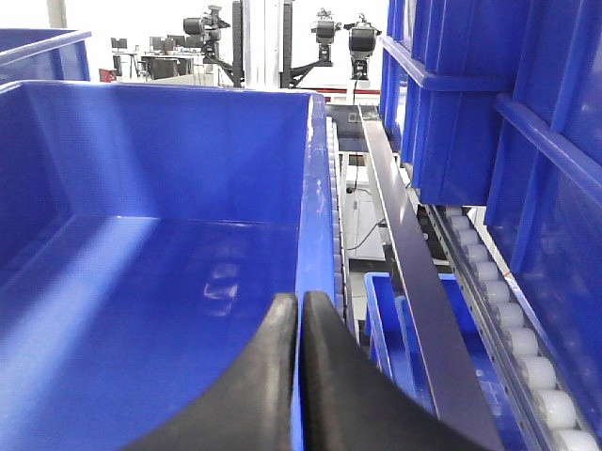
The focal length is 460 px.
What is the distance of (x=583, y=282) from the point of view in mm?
389

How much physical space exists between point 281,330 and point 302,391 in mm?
18

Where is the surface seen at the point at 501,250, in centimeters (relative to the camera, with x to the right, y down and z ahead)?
(24.0, 4.8, 55.9)

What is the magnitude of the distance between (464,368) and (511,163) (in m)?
0.280

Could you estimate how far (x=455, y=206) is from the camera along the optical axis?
26.05 inches

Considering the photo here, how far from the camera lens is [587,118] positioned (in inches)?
15.41

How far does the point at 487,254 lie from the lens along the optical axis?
570mm

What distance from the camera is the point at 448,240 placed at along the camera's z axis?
24.22 inches

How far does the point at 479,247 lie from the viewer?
0.578 m

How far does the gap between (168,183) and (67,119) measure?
0.438 feet

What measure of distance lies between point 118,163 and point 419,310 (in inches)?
15.34

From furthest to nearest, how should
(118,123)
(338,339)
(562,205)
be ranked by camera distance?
(118,123) → (562,205) → (338,339)

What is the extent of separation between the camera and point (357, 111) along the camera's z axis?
1069 mm

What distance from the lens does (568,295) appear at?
0.411m

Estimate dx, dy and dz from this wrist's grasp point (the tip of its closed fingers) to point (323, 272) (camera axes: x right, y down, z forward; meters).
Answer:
(0.011, 0.000, 0.103)

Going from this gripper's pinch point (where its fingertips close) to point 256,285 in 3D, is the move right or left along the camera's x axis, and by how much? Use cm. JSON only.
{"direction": "left", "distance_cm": 4.6}

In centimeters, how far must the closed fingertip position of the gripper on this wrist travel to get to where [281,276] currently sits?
37.9

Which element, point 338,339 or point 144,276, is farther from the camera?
point 144,276

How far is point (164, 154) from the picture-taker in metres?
0.561

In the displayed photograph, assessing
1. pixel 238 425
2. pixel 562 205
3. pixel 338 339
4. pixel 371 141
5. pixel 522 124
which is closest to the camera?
pixel 238 425

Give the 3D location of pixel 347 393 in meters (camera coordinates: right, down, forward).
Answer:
(0.007, 0.029, 0.073)

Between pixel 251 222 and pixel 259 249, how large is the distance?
2.46 inches

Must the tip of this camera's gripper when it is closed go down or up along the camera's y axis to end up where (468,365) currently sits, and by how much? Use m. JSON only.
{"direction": "down", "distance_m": 0.086}

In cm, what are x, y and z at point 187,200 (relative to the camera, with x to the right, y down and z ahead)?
(-14.2, -1.2, 58.8)

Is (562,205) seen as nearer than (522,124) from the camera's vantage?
Yes

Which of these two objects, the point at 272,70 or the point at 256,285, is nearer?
the point at 256,285

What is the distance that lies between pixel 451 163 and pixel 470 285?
0.167 m
